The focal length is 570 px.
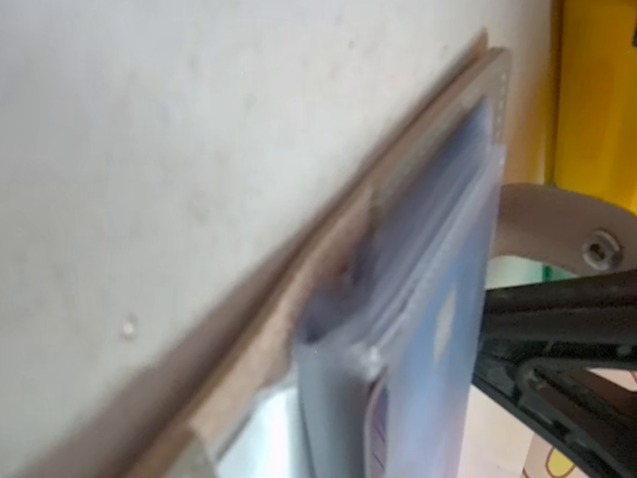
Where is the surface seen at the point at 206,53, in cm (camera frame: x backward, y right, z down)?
(-4.8, -0.9, -1.4)

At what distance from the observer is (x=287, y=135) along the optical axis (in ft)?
0.198

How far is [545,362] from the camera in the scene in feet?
0.456

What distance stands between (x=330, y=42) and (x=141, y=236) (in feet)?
0.100

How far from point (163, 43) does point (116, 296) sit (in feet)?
0.060

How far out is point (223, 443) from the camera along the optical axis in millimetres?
60

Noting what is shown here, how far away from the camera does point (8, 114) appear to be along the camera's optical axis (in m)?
0.034

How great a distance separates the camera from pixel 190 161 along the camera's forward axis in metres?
0.048

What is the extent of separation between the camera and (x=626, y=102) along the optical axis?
0.571 feet

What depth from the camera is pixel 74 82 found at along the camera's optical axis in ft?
0.125

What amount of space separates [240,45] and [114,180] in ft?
0.055

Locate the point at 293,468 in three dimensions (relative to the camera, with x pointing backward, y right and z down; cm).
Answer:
(-7.6, -0.4, 3.0)

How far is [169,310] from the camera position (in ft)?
0.164

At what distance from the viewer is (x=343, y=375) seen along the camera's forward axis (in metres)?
0.067

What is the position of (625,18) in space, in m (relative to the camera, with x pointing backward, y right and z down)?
(-0.161, 0.080, -0.052)

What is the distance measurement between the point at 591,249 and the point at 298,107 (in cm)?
10.8
